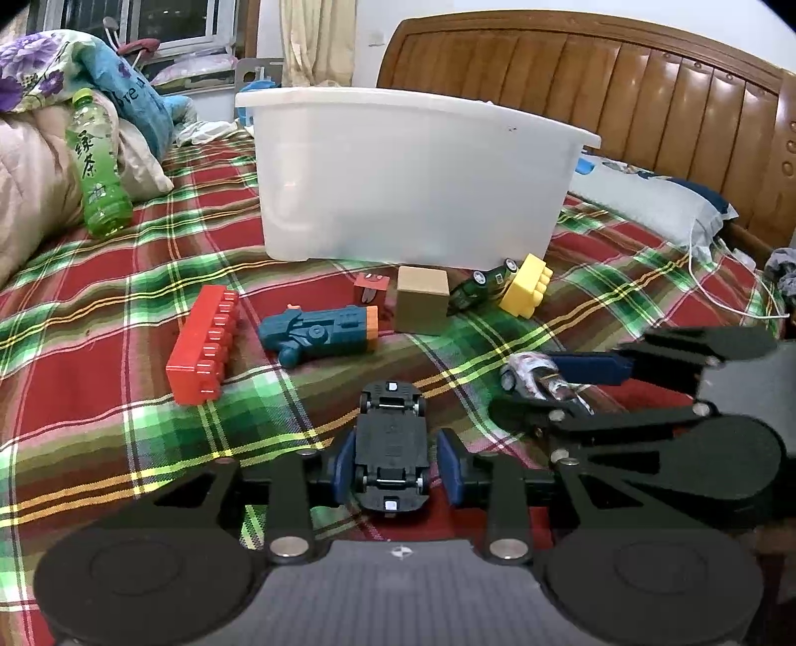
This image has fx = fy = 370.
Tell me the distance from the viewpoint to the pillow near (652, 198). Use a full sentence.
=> Along the camera's viewing axis, the pillow near (652, 198) is 49.3 cm out.
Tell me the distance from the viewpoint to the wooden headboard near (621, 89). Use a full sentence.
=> Along the camera's viewing axis, the wooden headboard near (621, 89) is 65.9 cm out.
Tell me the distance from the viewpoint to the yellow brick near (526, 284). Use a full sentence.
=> Along the camera's viewing axis, the yellow brick near (526, 284) is 22.3 cm out.
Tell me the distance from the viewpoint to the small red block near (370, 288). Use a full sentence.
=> Along the camera's viewing axis, the small red block near (370, 288) is 21.1 cm out.
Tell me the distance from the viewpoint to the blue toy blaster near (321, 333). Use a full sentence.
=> Along the camera's viewing axis, the blue toy blaster near (321, 333) is 18.1 cm out.
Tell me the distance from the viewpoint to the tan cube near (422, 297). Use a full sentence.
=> Along the camera's viewing axis, the tan cube near (422, 297) is 20.1 cm out.
